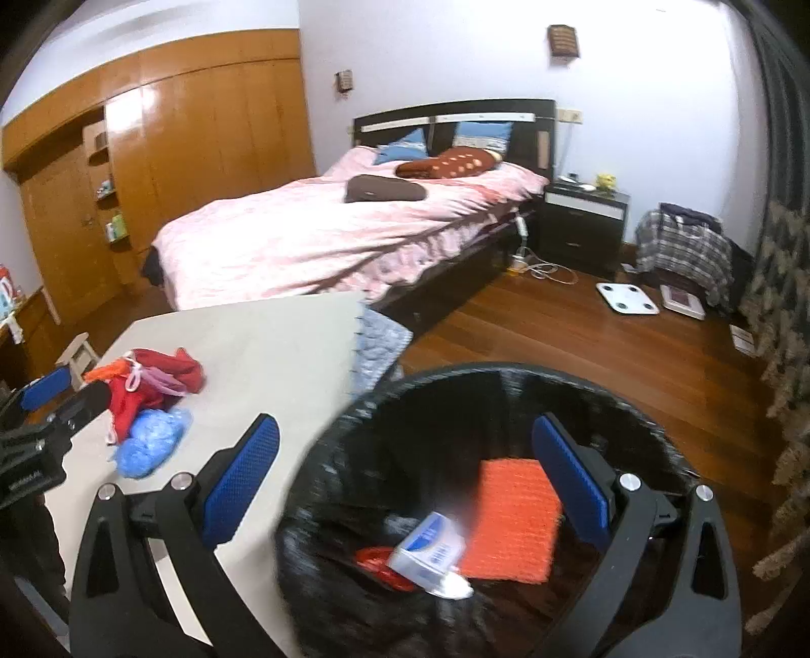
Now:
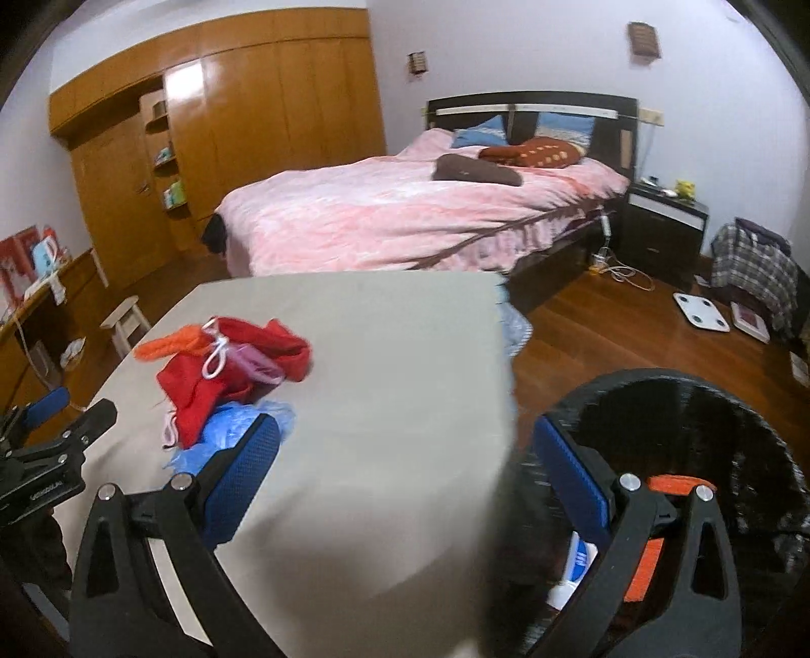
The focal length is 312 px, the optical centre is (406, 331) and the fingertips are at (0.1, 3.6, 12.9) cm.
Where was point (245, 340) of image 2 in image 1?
[153, 364]
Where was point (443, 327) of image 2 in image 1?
[302, 343]
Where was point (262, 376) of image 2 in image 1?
[169, 390]
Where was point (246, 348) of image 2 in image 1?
[154, 370]
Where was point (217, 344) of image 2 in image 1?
[134, 368]
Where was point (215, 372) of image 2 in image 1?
[134, 387]
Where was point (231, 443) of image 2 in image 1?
[149, 438]
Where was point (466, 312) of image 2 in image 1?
[324, 329]
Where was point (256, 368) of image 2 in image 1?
[164, 384]
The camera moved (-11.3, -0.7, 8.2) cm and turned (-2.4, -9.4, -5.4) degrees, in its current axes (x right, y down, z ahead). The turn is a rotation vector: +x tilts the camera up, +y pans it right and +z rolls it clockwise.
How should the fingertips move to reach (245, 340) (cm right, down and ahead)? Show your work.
Same point in image 1: (153, 364)
Lens distortion: too large to triangulate
Estimated depth ≈ 23.5 cm
Right of the camera ≈ -13.4 cm
Down from the camera ≈ 0.7 cm
Offset = (right, down, depth) - fingertips = (-13.4, 0.7, 23.5) - (0.1, 3.6, 12.9) = (-13.5, -2.9, 10.6) cm
Between the fingers? no
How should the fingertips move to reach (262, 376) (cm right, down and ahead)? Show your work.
Same point in image 1: (169, 390)
Lens distortion: too large to triangulate
Estimated depth ≈ 25.9 cm
Right of the camera ≈ -13.1 cm
Down from the camera ≈ 4.1 cm
Offset = (right, down, depth) - fingertips = (-13.1, 4.1, 25.9) - (0.1, 3.6, 12.9) = (-13.2, 0.5, 13.0) cm
Between the fingers? no
